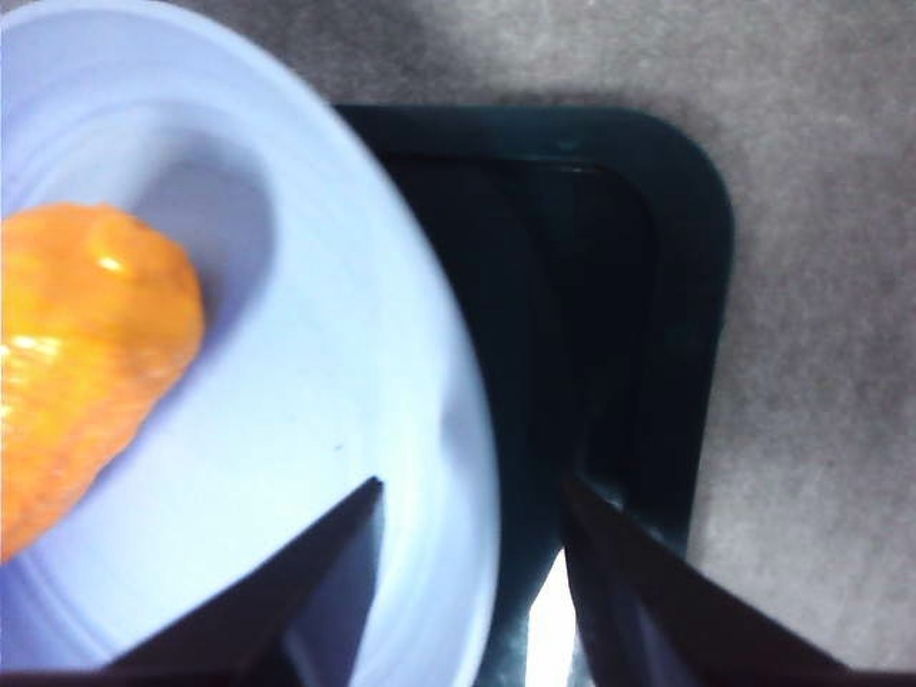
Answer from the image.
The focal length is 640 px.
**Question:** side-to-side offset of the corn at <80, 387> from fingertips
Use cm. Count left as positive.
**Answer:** 8.1

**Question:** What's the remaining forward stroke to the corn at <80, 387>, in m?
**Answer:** 0.018

